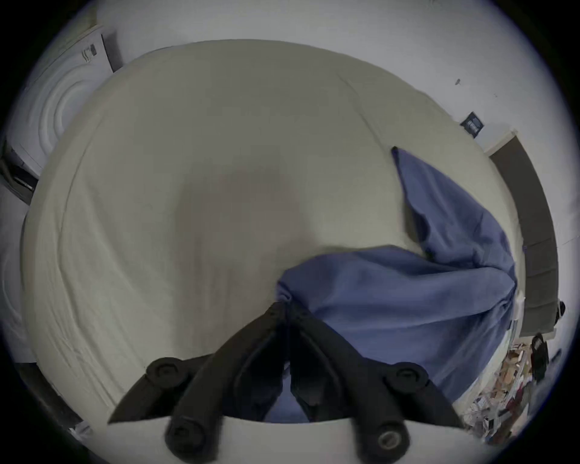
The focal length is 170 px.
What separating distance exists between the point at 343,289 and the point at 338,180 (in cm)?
10.3

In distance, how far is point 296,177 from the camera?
15.3 centimetres

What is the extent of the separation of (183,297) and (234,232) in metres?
0.067

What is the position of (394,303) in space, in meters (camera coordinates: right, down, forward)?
(0.104, 0.070, 0.142)

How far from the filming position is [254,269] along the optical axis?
125 millimetres

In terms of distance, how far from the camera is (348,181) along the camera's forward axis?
16.2 cm

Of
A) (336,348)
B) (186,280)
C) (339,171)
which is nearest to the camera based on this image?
(336,348)

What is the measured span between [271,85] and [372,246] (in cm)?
26.6

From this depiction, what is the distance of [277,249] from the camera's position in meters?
0.132

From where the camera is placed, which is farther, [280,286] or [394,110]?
[394,110]

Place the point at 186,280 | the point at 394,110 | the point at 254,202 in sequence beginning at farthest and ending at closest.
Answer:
the point at 394,110 → the point at 254,202 → the point at 186,280

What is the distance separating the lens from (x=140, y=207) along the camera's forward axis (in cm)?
11.9

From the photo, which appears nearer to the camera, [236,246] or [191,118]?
[236,246]

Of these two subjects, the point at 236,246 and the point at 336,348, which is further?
the point at 236,246

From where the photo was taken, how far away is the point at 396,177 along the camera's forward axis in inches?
7.08

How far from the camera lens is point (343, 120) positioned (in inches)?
7.65

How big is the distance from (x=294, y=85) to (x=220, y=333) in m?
0.328

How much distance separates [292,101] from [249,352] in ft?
0.865

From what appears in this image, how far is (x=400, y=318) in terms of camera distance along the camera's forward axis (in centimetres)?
13.8

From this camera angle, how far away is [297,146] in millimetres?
163

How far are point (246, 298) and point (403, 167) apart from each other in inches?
9.47

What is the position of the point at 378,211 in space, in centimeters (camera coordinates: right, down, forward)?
(9.0, -2.2, 15.9)

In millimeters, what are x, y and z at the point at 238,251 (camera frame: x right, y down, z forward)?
(-39, 15, 127)
